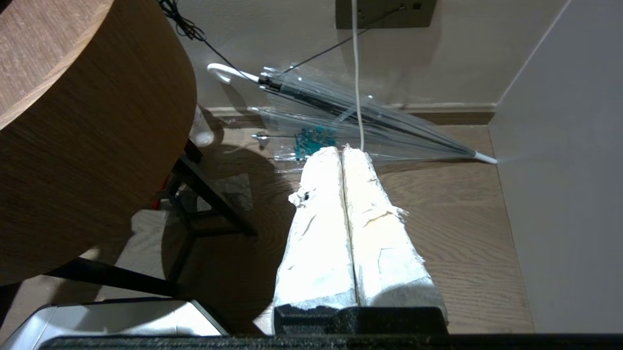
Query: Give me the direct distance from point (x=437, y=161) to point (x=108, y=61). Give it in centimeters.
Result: 70.8 cm
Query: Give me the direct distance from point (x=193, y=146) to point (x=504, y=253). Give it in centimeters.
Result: 78.8 cm
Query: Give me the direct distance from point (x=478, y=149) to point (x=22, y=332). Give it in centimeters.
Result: 93.6 cm
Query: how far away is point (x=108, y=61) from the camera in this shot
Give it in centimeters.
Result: 24.3 cm
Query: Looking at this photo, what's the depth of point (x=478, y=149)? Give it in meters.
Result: 0.770 m
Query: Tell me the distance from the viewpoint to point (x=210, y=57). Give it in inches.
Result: 26.0 in
